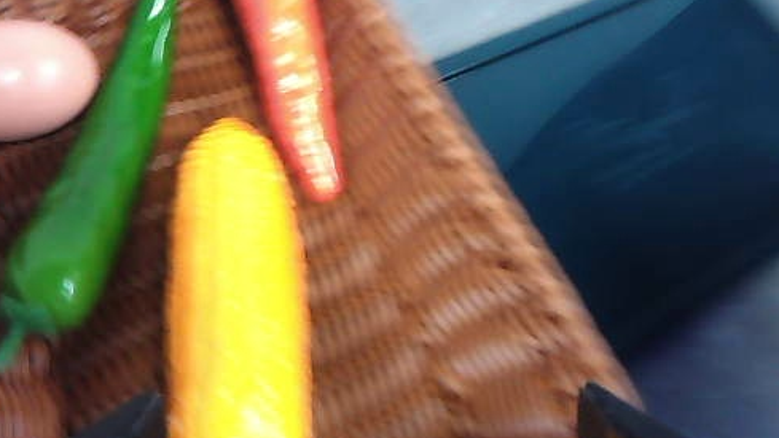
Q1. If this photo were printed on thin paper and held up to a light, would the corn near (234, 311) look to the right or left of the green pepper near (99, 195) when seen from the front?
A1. Right

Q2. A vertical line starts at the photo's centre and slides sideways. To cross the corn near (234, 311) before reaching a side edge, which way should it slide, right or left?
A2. Left

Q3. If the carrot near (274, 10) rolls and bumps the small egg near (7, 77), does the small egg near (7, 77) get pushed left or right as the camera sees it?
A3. Left

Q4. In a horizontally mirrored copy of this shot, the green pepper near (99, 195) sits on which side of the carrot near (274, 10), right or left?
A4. Right

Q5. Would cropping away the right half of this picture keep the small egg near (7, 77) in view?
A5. Yes

